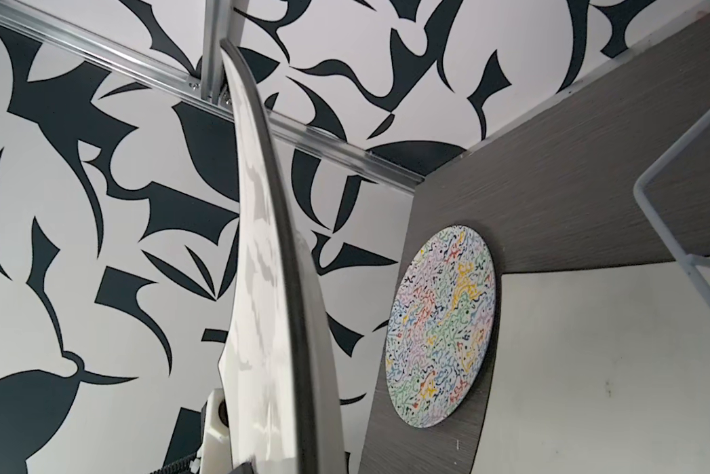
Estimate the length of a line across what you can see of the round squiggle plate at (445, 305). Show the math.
Real span ≈ 25.1 cm
Opposite edges: (412, 424), (468, 227)
Span in the image = sqrt((468 - 412)^2 + (424 - 227)^2) = 205 px
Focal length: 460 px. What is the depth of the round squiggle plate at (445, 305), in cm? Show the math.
Distance from the camera = focal length * real span / span in the image = 460 * 25.1 / 205 = 56.3 cm
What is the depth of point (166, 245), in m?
0.744
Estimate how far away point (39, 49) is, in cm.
73.3
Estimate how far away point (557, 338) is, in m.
0.405
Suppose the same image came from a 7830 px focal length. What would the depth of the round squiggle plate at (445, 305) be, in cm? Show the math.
Distance from the camera = focal length * real span / span in the image = 7830 * 25.1 / 205 = 958.7 cm
